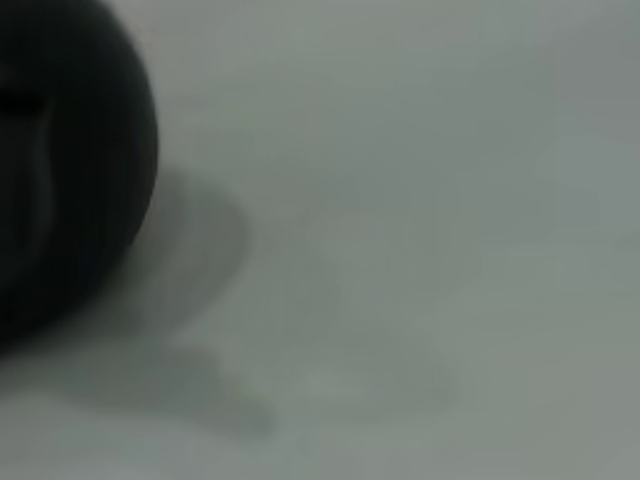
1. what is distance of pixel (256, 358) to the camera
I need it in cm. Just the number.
37.3
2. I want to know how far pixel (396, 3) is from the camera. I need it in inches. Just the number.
22.4
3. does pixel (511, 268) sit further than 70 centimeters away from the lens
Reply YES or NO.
NO
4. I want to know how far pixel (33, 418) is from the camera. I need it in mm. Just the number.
364
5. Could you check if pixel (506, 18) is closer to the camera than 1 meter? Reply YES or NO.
YES
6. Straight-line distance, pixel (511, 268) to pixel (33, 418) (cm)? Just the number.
12.8
